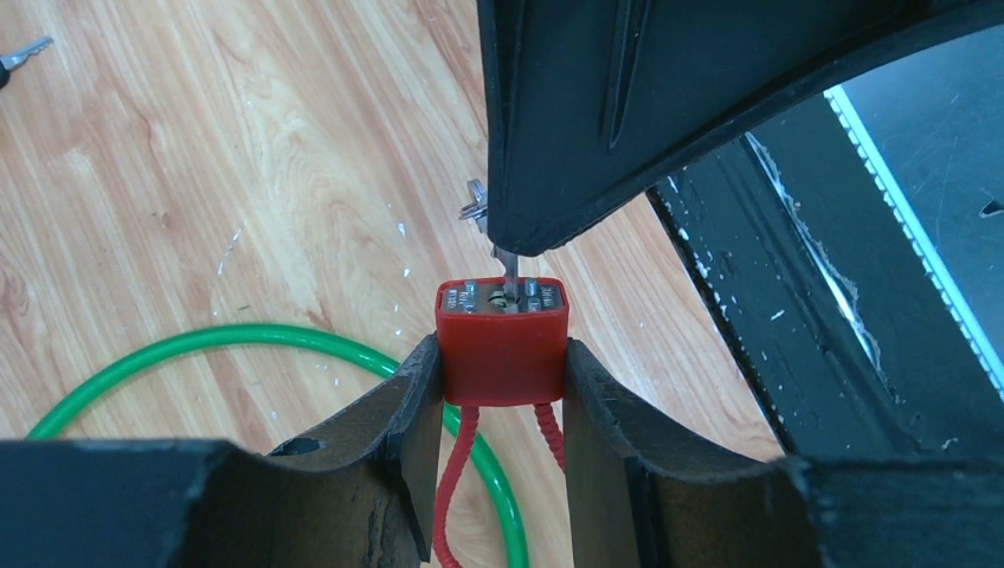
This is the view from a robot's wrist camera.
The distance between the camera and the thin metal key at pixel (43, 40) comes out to 31.2 centimeters.
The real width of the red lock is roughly 3.2 centimeters.
